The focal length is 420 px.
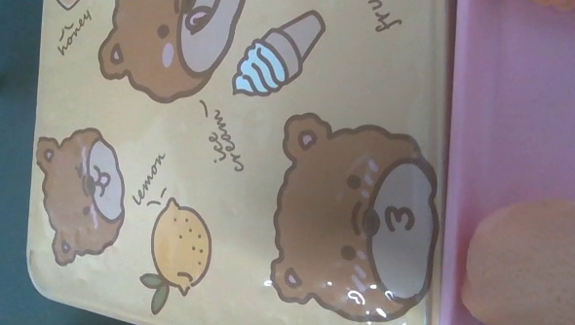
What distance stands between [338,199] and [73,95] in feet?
0.44

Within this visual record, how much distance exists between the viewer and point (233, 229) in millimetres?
148

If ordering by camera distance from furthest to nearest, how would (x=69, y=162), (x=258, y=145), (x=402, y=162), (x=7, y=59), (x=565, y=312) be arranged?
(x=7, y=59), (x=69, y=162), (x=258, y=145), (x=402, y=162), (x=565, y=312)

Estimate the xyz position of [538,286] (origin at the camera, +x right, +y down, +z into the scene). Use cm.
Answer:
(5.7, 2.8, 9.8)

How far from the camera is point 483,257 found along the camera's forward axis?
10.3cm

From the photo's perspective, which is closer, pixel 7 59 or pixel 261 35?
pixel 261 35

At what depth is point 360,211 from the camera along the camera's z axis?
12.8 centimetres

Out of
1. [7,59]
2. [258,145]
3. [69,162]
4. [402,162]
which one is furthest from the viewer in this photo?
[7,59]

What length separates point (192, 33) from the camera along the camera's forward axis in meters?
0.16

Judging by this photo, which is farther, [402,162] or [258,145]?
[258,145]

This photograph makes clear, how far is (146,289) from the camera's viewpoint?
163mm

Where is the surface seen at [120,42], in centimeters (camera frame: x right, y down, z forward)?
(-7.2, -5.2, 17.6)

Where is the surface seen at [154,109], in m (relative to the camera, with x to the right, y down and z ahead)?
(-0.053, -0.022, 0.166)

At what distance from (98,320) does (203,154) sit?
0.318 ft

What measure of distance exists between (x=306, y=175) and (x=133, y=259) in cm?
8.3

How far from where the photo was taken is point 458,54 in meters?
0.11

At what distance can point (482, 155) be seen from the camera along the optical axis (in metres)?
0.11

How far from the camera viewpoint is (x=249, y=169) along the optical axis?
146 mm

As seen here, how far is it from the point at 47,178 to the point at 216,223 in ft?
0.33

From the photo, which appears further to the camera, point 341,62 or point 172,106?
point 172,106

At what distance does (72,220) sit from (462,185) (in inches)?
6.34

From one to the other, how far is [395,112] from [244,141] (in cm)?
5.3

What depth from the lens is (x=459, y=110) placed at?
0.11 metres
